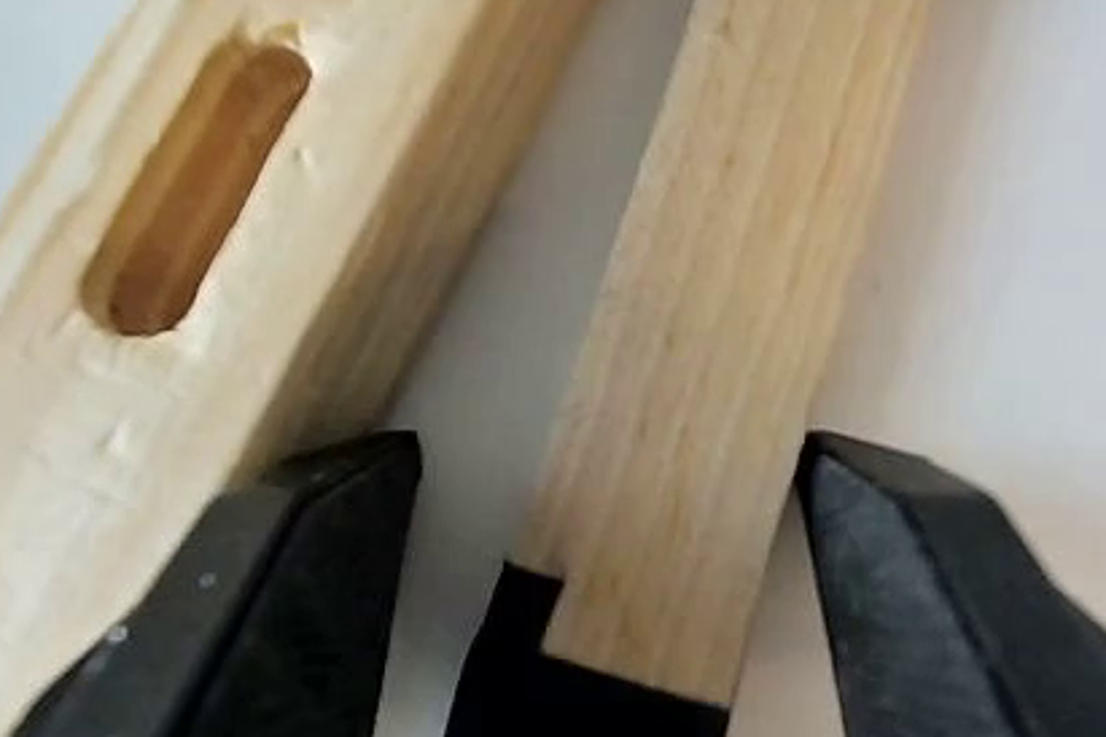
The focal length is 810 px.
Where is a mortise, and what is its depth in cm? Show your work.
Pixel: (184, 203)
Edges: (116, 332), (270, 42)
Span in pixels = sqrt((270 - 116)^2 + (332 - 42)^2) = 328 px
Actual span ≈ 3.5 cm
Depth = focal length * actual span / span in pixels = 810 * 3.5 / 328 = 8.6 cm
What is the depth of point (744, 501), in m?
0.088
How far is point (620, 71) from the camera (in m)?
0.112
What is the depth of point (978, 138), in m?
0.110
